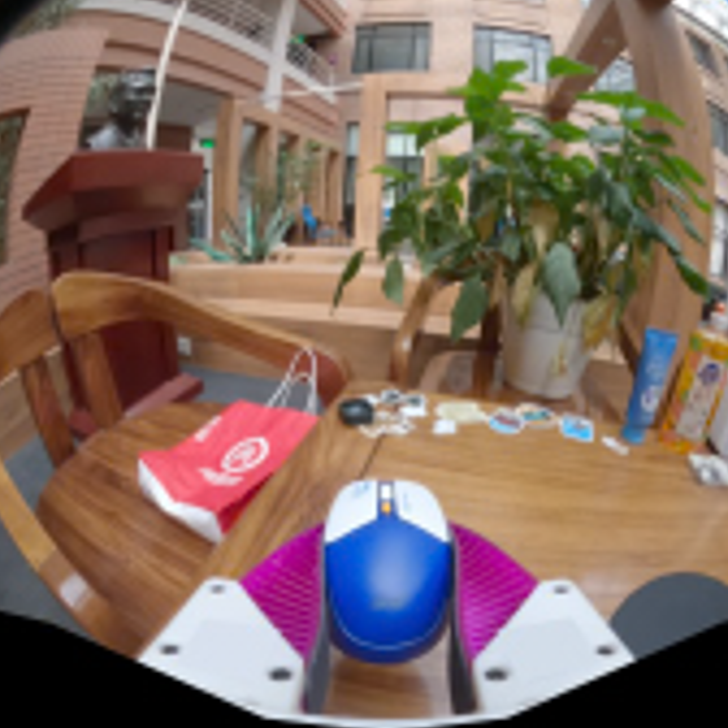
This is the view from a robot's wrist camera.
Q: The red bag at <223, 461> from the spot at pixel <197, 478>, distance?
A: Around 7.2 cm.
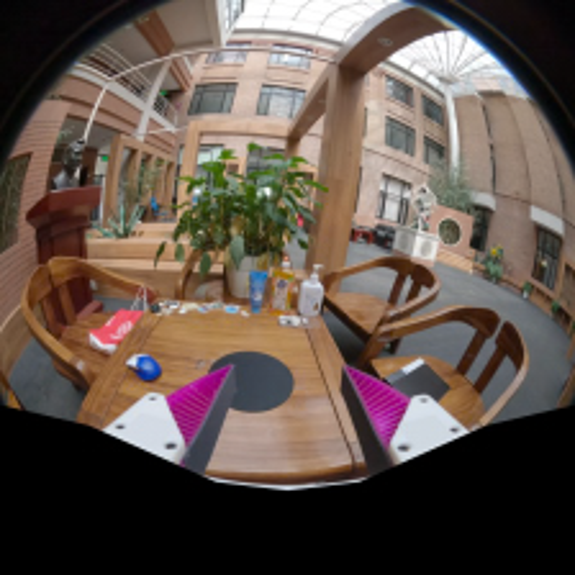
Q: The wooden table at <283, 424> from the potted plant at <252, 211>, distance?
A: Around 114.0 cm.
